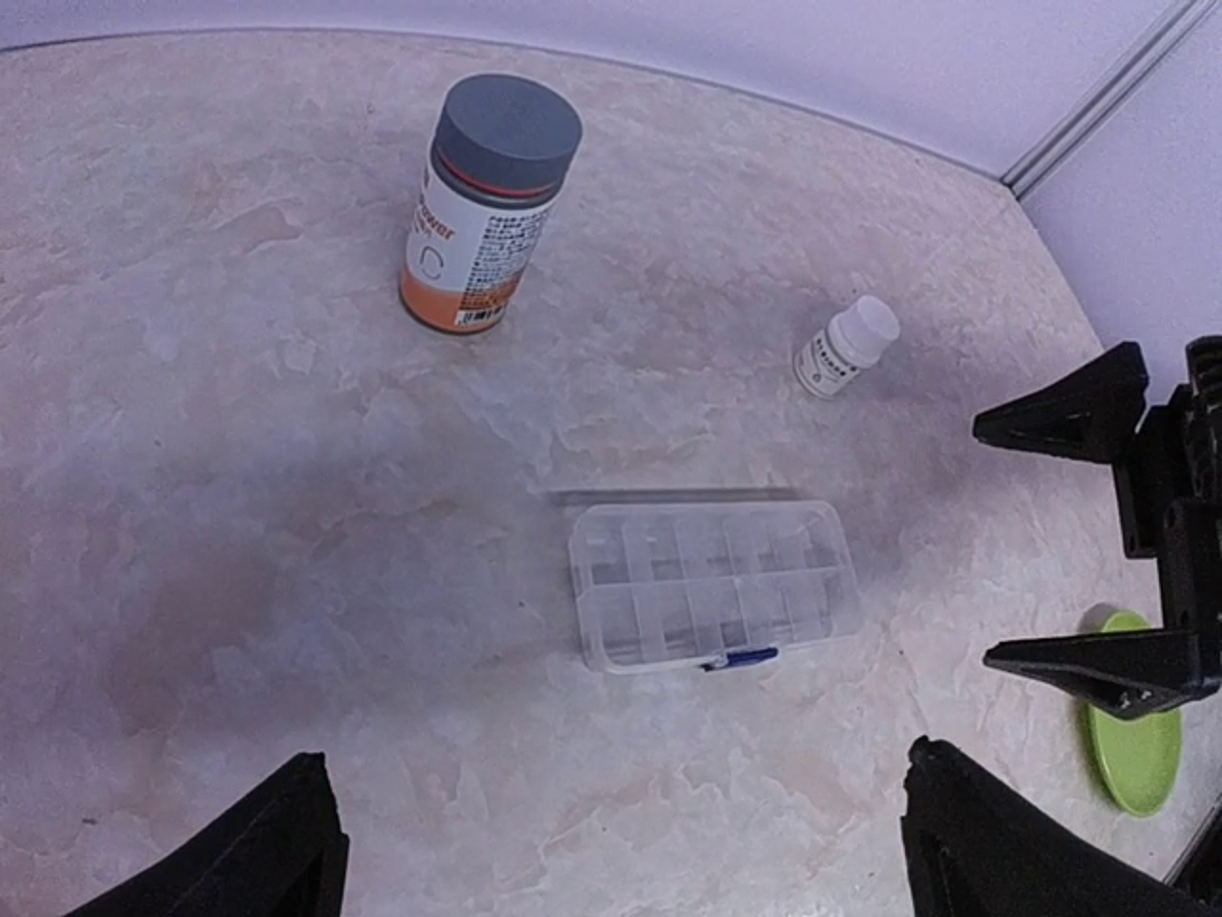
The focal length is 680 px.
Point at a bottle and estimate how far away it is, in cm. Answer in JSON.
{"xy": [854, 339], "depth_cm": 32.8}
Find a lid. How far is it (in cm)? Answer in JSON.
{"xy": [506, 138], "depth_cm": 21.0}
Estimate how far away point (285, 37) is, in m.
0.348
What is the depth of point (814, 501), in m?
0.332
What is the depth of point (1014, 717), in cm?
32.2
